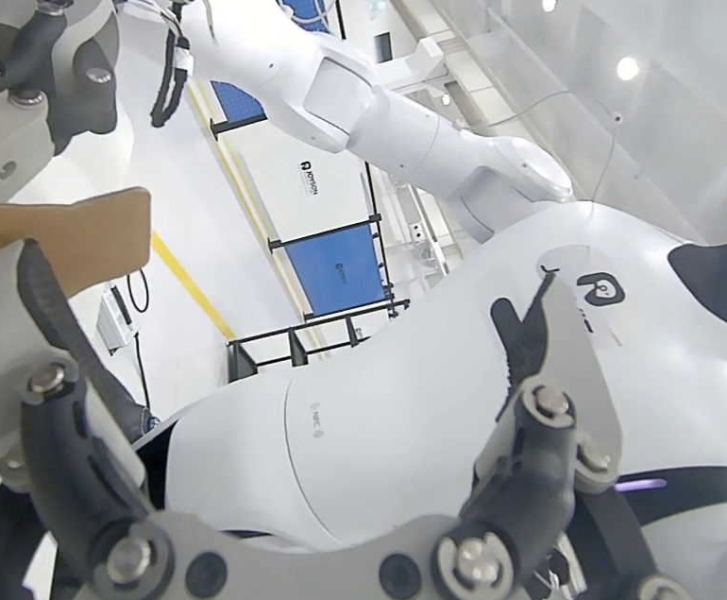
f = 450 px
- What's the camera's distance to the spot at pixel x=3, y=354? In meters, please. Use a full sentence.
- The spot at pixel x=3, y=354 appears at a camera distance of 0.076 m.
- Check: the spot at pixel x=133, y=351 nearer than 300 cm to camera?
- yep
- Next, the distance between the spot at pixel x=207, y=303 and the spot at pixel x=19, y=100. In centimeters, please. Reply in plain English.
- Straight-line distance, the spot at pixel x=207, y=303 to the spot at pixel x=19, y=100: 241.7 cm.
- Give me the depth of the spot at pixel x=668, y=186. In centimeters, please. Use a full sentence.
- The spot at pixel x=668, y=186 appears at a camera distance of 423.4 cm.
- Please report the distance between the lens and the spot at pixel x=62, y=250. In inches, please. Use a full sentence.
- The spot at pixel x=62, y=250 has a depth from the camera of 4.0 in.
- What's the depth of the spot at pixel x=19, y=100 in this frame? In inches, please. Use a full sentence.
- From where the picture was taken, the spot at pixel x=19, y=100 is about 4.5 in away.
